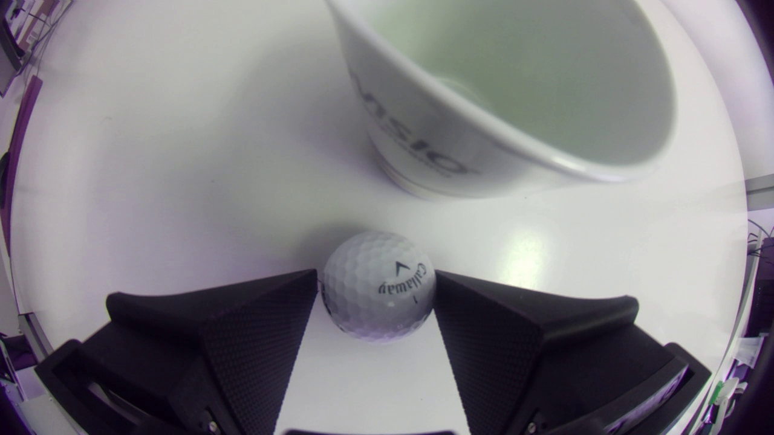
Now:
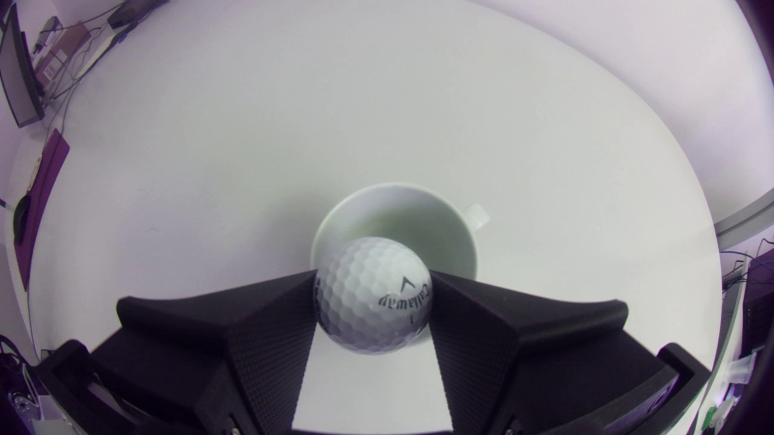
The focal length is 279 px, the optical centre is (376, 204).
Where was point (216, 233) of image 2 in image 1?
[176, 95]
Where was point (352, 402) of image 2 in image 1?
[382, 350]
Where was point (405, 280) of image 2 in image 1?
moved
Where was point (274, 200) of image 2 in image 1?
[262, 36]
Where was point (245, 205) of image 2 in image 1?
[219, 50]
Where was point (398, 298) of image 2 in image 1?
moved
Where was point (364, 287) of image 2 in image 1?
moved
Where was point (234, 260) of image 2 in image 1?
[196, 125]
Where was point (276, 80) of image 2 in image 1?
out of view
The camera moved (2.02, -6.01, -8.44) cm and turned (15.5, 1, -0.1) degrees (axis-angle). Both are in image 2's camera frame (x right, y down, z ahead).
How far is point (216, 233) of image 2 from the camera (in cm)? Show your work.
Match in image 1: (176, 95)
Lens distortion: too large to triangulate
Estimated depth ≈ 22.9 cm
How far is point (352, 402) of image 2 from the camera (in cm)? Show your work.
Match in image 1: (382, 350)
Lens distortion: too large to triangulate
Estimated depth ≈ 18.2 cm
